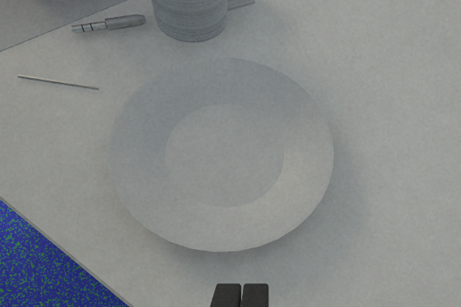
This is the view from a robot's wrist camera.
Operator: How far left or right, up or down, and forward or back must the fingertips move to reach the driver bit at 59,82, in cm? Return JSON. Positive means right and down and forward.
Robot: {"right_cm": -16.5, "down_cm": -9.9, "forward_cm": 16.2}
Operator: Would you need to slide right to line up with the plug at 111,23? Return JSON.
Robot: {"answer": false}
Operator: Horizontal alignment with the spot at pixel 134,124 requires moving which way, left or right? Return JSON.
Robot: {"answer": "left"}
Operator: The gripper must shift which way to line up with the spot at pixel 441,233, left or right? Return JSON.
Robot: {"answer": "right"}
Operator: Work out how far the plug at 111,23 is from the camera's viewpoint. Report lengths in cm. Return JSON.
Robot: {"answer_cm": 30.2}
